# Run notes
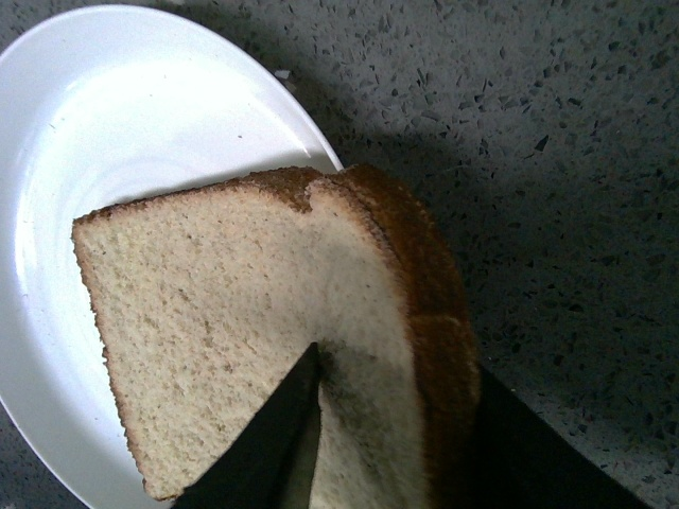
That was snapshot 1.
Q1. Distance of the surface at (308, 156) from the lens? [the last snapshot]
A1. Depth: 11.6 cm.

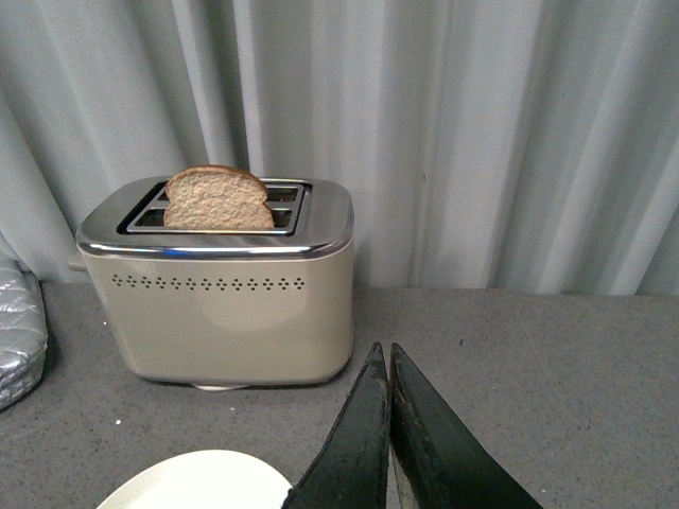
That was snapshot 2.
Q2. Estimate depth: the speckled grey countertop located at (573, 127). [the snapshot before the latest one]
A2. It's roughly 9.7 cm from the lens.

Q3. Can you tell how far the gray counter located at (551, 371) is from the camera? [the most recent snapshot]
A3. Somewhere near 47.1 cm.

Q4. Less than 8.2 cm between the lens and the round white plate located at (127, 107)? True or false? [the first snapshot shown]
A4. False.

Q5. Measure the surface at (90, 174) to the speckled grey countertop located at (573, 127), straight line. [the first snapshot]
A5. Around 15.6 cm, point to point.

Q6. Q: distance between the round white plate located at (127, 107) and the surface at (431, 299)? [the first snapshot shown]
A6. 12.2 cm or so.

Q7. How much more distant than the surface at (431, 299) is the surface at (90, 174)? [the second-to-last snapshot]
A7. Around 8.1 cm, I think.

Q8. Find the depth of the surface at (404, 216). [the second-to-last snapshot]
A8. Maybe 7.7 cm.

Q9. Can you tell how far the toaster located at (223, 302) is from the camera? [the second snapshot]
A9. 37.4 cm, roughly.

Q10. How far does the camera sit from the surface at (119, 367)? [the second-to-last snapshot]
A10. Roughly 14.8 cm from the viewpoint.

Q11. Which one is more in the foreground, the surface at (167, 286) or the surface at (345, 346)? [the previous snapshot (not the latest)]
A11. The closer one is the surface at (345, 346).

